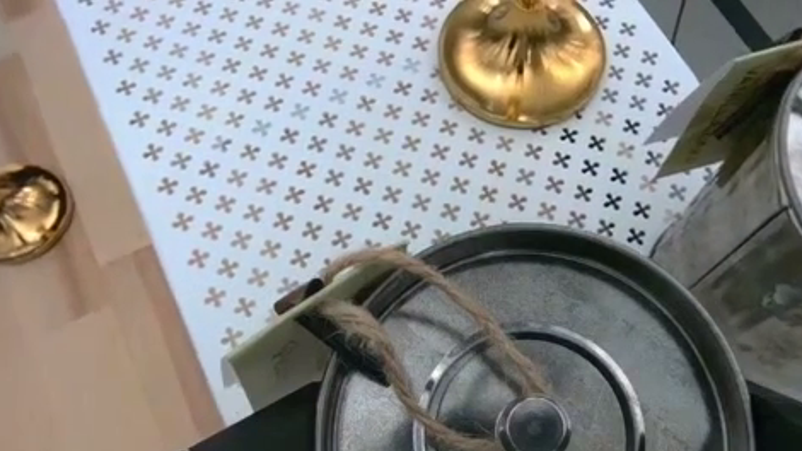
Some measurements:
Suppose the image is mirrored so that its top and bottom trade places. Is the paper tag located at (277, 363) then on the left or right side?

Left

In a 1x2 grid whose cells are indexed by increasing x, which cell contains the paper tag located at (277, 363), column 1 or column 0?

Column 0

